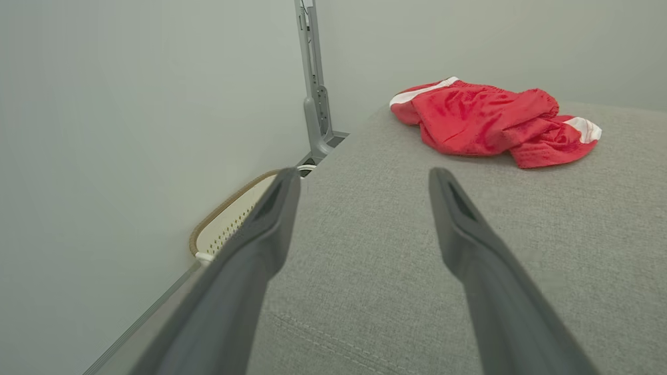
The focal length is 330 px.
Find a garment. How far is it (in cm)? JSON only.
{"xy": [472, 129], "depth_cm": 36.8}
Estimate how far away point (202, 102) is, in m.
0.59
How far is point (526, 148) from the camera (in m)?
0.34
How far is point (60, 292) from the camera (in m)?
0.42
